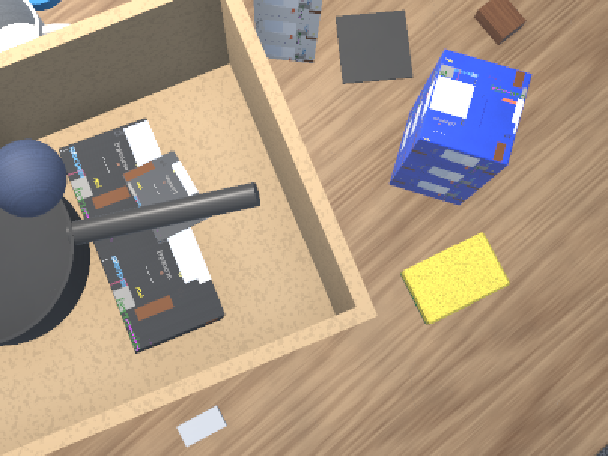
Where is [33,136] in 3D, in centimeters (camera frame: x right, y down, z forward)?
(-26.4, -8.9, 95.8)

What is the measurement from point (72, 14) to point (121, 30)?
0.760 feet

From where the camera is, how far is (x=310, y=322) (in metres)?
0.96

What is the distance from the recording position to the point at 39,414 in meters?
0.94

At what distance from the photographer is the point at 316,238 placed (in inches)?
32.73

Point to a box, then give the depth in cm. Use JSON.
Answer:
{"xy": [461, 128], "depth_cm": 78.0}

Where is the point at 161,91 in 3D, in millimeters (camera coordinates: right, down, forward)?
(-142, -137, 984)

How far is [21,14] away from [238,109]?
0.763ft

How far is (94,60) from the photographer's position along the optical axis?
828 millimetres

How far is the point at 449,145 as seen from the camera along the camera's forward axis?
2.554 ft

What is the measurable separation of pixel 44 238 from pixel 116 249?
89mm

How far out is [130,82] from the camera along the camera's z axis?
3.016 ft

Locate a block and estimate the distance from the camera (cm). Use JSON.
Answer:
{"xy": [500, 18], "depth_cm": 98.3}

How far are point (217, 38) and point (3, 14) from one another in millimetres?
226

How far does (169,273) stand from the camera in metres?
0.92

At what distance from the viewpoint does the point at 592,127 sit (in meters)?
1.00
